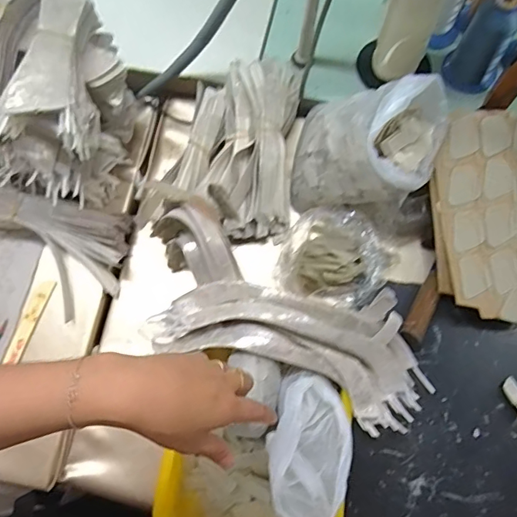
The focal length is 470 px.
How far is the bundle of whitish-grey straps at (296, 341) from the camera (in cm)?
51.7
